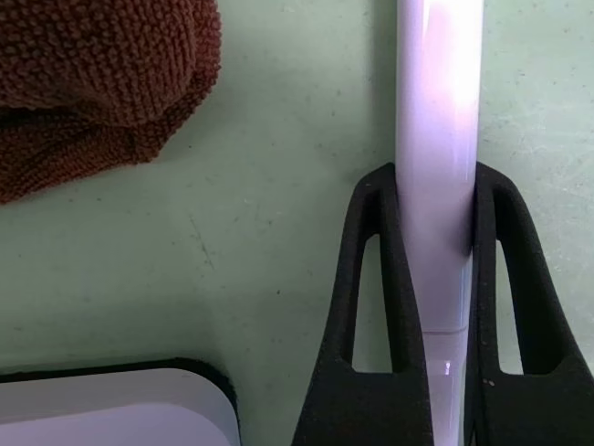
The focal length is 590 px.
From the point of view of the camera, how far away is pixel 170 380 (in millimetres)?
122

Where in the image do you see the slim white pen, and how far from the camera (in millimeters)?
(437, 63), 92 millimeters

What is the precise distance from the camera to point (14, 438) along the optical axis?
0.117 m

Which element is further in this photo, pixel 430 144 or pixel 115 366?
pixel 115 366

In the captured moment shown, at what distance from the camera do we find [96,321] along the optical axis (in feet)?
0.407

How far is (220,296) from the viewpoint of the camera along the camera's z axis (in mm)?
122

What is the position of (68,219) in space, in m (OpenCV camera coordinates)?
(-0.043, -0.001, 0.118)

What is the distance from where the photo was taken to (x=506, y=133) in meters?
0.109

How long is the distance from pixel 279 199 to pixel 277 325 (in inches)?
1.04

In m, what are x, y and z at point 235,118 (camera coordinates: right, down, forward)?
(-0.011, -0.019, 0.111)

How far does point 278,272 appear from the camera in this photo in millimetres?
119

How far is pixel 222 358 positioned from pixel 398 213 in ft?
0.169

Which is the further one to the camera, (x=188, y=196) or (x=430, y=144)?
(x=188, y=196)

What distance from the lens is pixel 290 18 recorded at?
10.6cm

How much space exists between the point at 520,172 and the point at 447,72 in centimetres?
3.0

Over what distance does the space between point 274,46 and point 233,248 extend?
39 mm

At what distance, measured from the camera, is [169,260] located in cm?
12.0

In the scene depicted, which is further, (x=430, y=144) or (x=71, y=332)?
(x=71, y=332)
